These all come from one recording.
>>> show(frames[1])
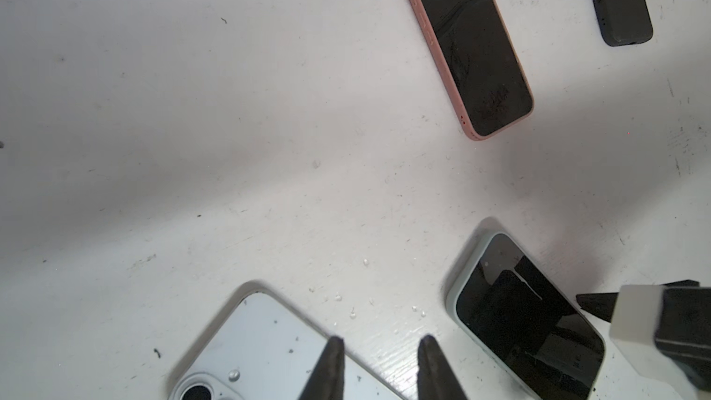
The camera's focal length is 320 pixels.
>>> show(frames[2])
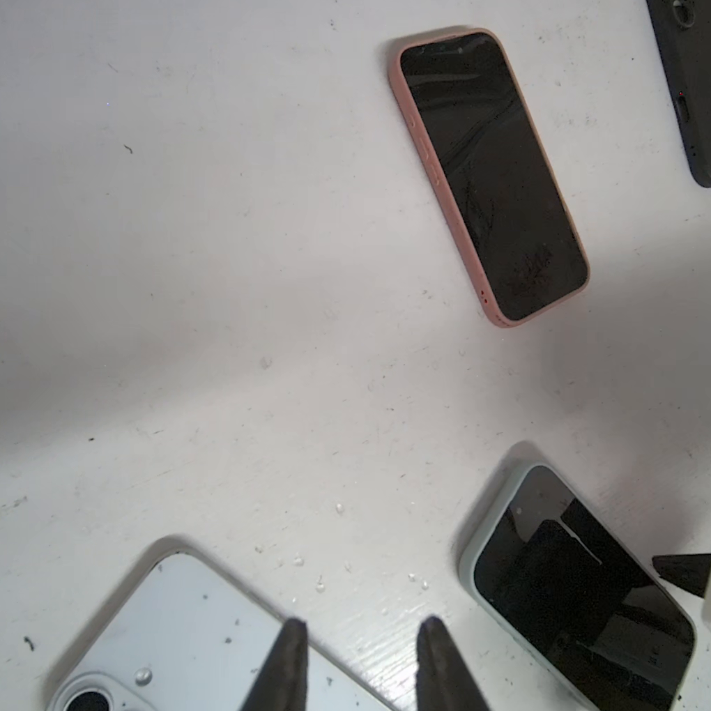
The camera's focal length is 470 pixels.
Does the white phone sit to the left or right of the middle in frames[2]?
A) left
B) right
B
